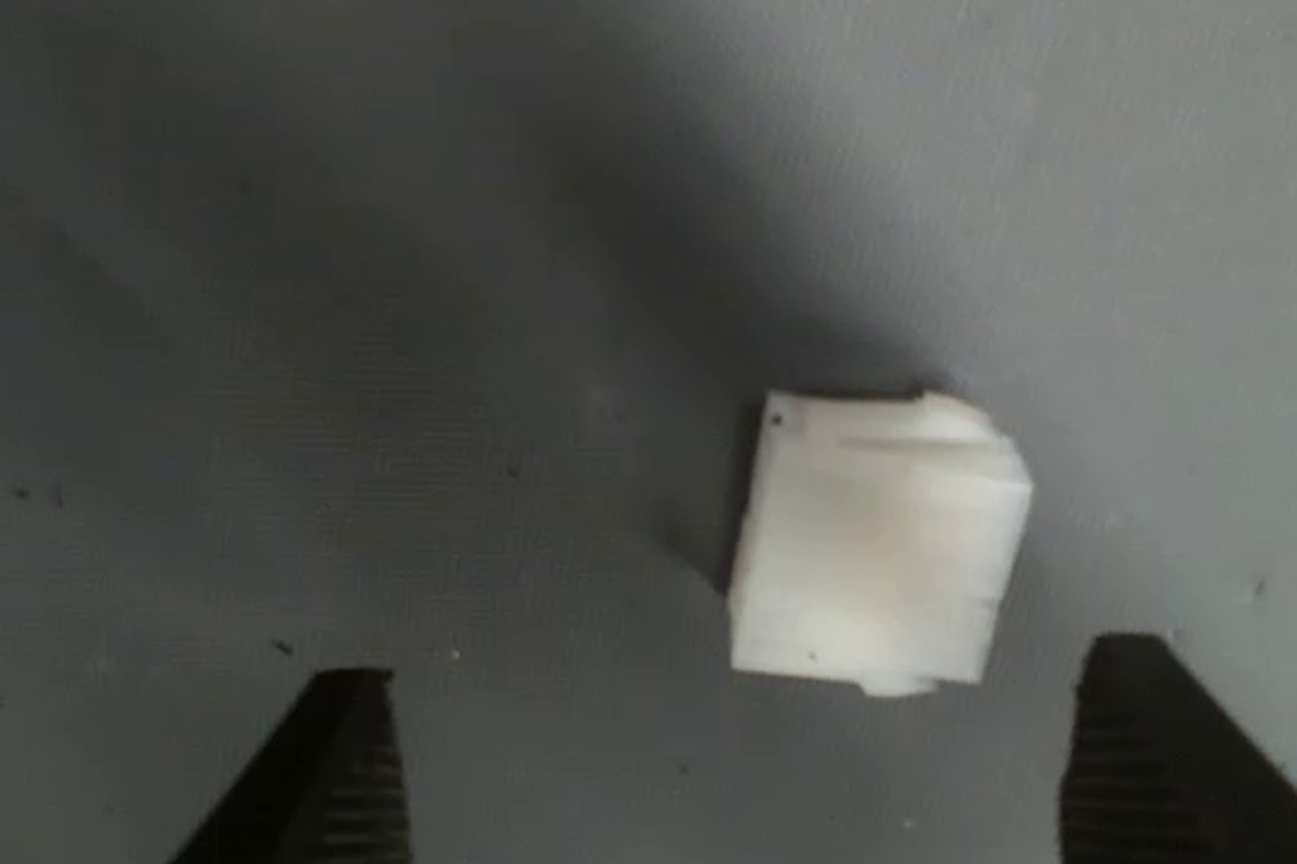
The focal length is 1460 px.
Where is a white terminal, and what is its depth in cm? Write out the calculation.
Location: (877, 543)
Endpoints: (837, 681), (901, 400)
Size in the image = sqrt((901 - 837)^2 + (681 - 400)^2) = 288 px
Actual size ≈ 2.8 cm
Distance from the camera = focal length * actual size / size in the image = 1460 * 2.8 / 288 = 14.2 cm
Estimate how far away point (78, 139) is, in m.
0.131
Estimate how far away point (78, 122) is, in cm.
13.0
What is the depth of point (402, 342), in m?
0.139
